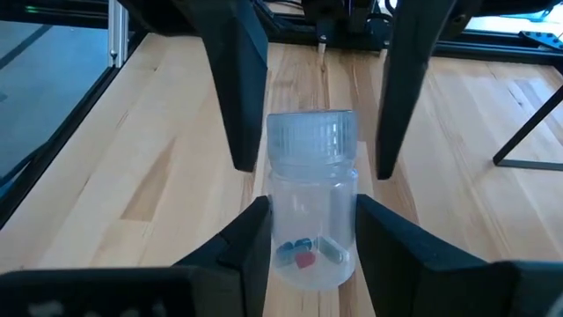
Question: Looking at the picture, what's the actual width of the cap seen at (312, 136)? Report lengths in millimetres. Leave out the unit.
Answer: 18

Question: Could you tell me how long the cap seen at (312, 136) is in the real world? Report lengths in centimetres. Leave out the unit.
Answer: 3.1

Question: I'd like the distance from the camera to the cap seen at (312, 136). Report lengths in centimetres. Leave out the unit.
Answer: 9.4

